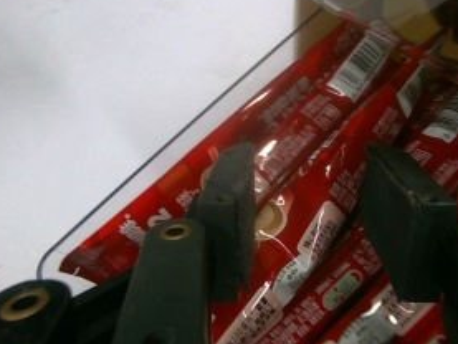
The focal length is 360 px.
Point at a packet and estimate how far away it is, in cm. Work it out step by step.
Pixel: (300, 219)
Edge pixels: (288, 184), (345, 221)
Span in the image = sqrt((345 - 288)**2 + (221 - 184)**2) = 68 px
True span ~ 1.8 cm
Distance from the camera = focal length * true span / span in the image = 360 * 1.8 / 68 = 9.5 cm
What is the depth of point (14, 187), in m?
0.19
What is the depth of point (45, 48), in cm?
26.7
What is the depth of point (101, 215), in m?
0.18
